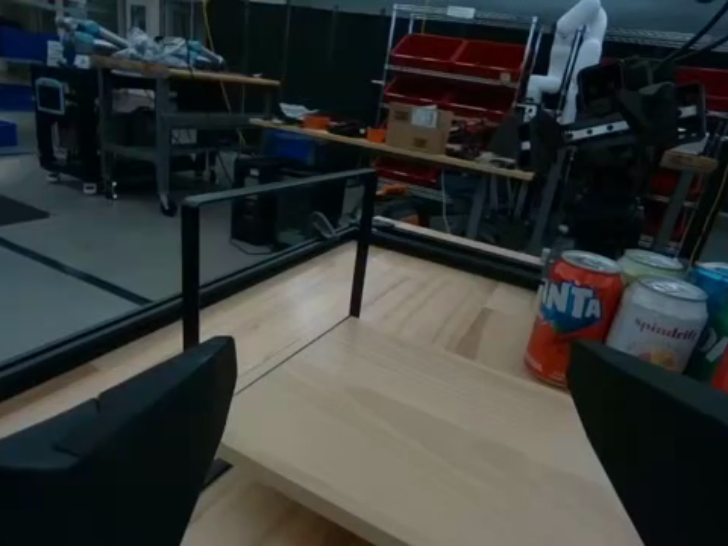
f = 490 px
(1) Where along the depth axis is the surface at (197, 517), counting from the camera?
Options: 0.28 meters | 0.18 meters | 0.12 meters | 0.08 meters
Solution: 0.28 meters
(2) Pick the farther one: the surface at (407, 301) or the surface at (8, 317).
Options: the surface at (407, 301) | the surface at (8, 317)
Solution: the surface at (8, 317)
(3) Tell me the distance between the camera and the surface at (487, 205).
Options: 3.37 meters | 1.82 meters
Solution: 3.37 meters
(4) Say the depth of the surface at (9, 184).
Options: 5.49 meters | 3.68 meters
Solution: 3.68 meters
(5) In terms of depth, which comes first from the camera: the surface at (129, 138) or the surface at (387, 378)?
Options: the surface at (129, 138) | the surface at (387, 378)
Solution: the surface at (387, 378)
